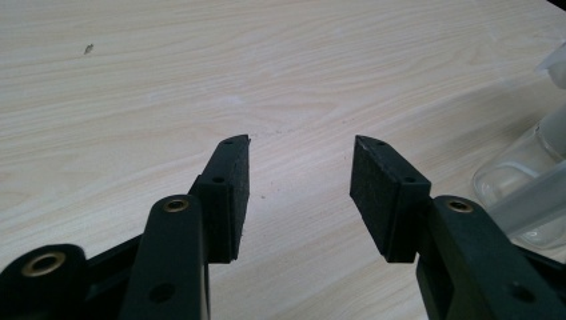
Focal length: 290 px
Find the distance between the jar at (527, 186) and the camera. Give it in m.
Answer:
Approximately 0.166 m.
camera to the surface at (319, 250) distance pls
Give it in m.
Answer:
Approximately 0.191 m.
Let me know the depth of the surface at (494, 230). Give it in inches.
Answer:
Approximately 2.6 in.
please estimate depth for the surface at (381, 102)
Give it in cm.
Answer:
Approximately 28.3 cm.
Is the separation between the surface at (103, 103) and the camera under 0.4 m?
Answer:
Yes.
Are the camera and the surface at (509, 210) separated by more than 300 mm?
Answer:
No.
